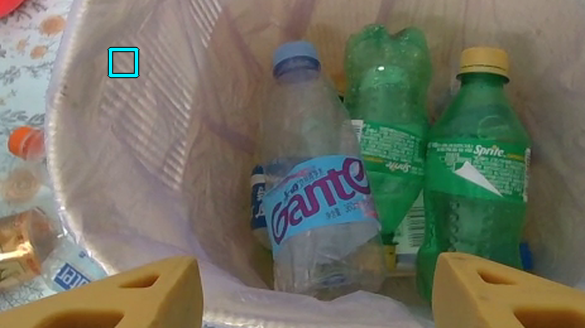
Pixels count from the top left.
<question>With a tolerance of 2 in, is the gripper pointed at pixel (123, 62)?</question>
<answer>No</answer>
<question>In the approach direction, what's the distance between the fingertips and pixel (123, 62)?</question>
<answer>Pixel (123, 62) is 4.9 in ahead.</answer>
